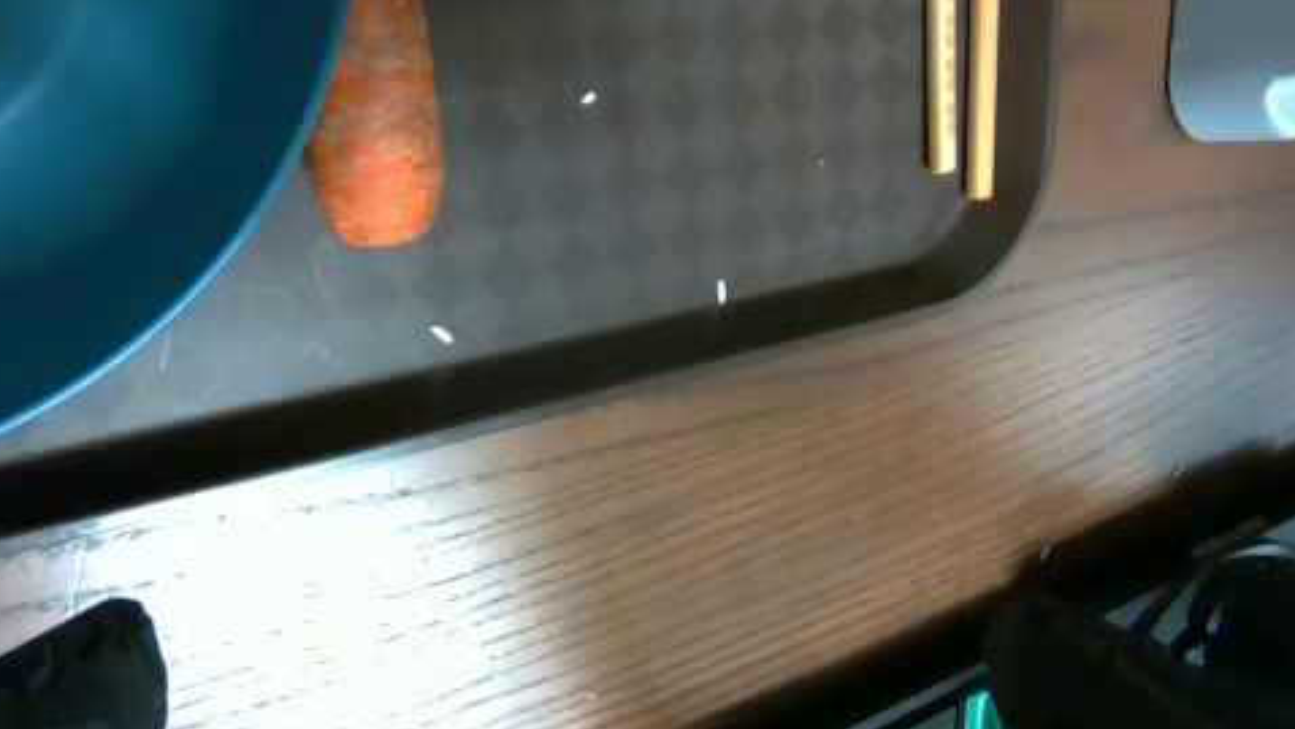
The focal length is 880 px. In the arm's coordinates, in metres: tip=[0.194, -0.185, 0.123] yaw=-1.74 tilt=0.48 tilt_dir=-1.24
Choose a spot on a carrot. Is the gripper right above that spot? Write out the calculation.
Carrot: at (380, 128)
Going straight down, the gripper lands at: (338, 358)
Offset right in the picture ≈ 0.006 m
Offset up in the picture ≈ 0.054 m
Picture right, in the arm's axes = (cos(yaw), sin(yaw)) = (cos(-1.74), sin(-1.74)) = (-0.168, -0.986)
Picture up, in the arm's axes = (-sin(yaw), cos(yaw)) = (0.986, -0.168)
Move = offset right · picture right + offset up · picture up = 0.006 · (-0.168, -0.986) + 0.054 · (0.986, -0.168) = (0.052, -0.015) m
New position = tip + move = (0.194, -0.185) + (0.052, -0.015) = (0.246, -0.200) m
Distance to move = √(0.052² + (-0.015)²) = 0.054 m
Lined up (within 0.02 m)? 0.054 ≥ 0.02, so no
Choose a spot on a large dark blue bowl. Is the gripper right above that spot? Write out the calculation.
Large dark blue bowl: at (17, 23)
Going straight down, the gripper lands at: (338, 358)
Offset right in the picture ≈ -0.058 m
Offset up in the picture ≈ 0.073 m
Picture right, in the arm's axes = (cos(yaw), sin(yaw)) = (cos(-1.74), sin(-1.74)) = (-0.168, -0.986)
Picture up, in the arm's axes = (-sin(yaw), cos(yaw)) = (0.986, -0.168)
Move = offset right · picture right + offset up · picture up = -0.058 · (-0.168, -0.986) + 0.073 · (0.986, -0.168) = (0.082, 0.045) m
New position = tip + move = (0.194, -0.185) + (0.082, 0.045) = (0.276, -0.140) m
Distance to move = √(0.082² + 0.045²) = 0.094 m
Lined up (within 0.02 m)? 0.094 ≥ 0.02, so no
